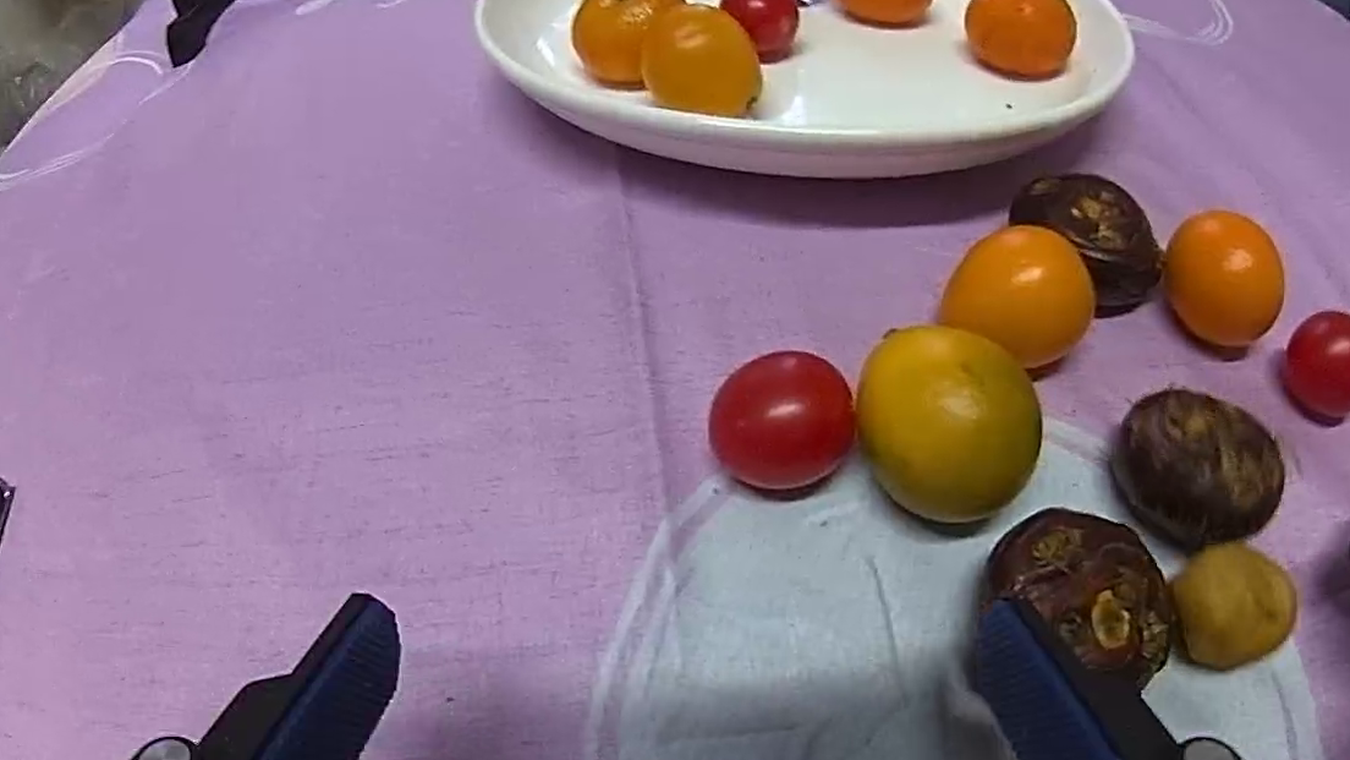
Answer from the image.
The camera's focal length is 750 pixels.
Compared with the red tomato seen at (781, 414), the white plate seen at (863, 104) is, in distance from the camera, farther.
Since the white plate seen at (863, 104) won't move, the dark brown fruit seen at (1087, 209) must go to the left in the image to meet it.
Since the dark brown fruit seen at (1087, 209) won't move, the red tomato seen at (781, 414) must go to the right in the image to meet it.
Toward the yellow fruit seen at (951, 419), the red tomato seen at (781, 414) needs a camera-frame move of 3.0cm right, 0.1cm down and 1.4cm back.
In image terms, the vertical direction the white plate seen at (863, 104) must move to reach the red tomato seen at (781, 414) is down.
